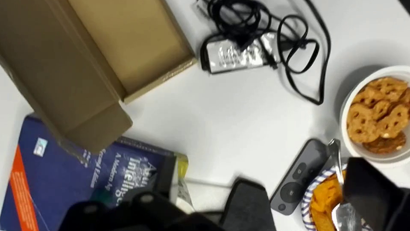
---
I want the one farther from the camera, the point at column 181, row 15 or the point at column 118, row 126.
The point at column 181, row 15 is more distant.
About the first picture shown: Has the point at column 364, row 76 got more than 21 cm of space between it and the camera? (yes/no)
Yes
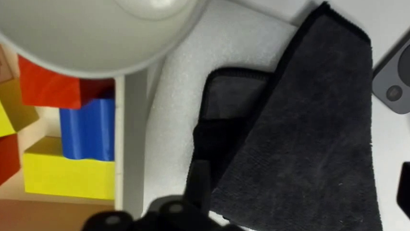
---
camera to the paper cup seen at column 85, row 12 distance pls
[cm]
It's 18.3 cm away.
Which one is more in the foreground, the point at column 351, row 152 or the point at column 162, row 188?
Should be the point at column 351, row 152.
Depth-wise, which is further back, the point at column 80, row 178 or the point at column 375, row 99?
It's the point at column 375, row 99.
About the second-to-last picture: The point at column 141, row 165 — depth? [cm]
I'd estimate 45.9 cm.
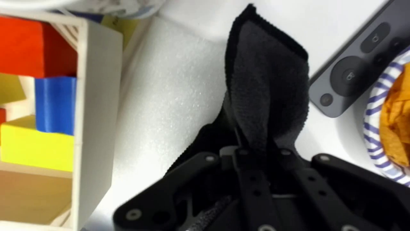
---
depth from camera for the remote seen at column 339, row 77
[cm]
Around 23.1 cm.
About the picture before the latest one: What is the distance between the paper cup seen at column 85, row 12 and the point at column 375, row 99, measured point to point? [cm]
About 22.8 cm apart.
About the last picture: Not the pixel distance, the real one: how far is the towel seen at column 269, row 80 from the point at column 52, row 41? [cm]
12.5 cm
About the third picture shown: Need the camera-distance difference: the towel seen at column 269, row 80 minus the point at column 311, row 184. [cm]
Estimated 4.4 cm.
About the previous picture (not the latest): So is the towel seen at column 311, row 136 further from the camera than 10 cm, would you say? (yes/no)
Yes
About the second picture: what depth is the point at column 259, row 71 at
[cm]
I'd estimate 27.7 cm.
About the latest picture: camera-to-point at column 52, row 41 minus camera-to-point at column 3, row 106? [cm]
Something like -5.9 cm.
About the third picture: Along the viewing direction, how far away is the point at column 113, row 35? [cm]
Maybe 16.3 cm.
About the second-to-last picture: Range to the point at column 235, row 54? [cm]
28.1 cm or so.
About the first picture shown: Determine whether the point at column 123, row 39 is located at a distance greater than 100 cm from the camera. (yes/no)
No
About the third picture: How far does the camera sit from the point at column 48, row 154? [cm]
It's roughly 17.2 cm from the lens.
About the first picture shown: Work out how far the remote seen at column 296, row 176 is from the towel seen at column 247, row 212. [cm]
About 10.1 cm apart.
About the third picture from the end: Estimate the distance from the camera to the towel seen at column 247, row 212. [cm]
Looks like 51.3 cm.
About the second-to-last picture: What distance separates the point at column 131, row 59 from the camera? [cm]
Close to 14.6 cm.
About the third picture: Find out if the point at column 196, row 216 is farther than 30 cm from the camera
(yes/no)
No
